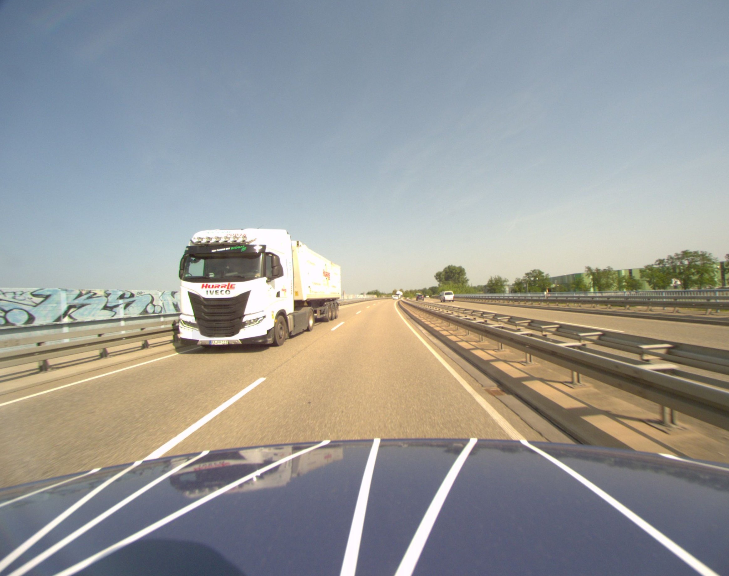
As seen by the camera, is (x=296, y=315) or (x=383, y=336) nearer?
(x=383, y=336)

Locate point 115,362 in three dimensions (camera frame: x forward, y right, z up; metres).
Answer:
(7.97, -6.72, -2.02)

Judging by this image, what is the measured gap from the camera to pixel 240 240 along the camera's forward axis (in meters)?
8.53

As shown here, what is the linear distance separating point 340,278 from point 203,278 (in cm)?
1285

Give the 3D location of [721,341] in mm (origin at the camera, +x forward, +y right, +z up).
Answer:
(8139, 10859, -1622)

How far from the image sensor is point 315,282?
46.1ft

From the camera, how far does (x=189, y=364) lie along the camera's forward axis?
7604 mm

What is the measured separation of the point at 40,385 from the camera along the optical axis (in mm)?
5991

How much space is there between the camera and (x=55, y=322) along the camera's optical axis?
30.9ft

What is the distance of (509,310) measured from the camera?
23.1 meters

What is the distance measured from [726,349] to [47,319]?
768 inches

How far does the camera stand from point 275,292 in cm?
896

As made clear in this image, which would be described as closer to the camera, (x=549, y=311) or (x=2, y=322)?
(x=2, y=322)

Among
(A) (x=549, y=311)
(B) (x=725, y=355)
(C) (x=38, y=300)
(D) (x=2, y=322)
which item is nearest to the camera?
(B) (x=725, y=355)

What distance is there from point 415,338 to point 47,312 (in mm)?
11824

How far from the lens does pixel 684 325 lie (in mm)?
11261

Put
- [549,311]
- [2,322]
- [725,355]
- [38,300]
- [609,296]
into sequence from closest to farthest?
[725,355] < [2,322] < [38,300] < [609,296] < [549,311]

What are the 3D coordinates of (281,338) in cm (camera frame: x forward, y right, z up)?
(934, -269, -165)

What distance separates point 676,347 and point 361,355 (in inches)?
353

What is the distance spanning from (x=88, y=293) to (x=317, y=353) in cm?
874

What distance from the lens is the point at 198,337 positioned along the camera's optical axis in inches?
323

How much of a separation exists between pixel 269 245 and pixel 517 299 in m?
27.5

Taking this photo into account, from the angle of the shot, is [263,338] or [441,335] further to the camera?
[441,335]
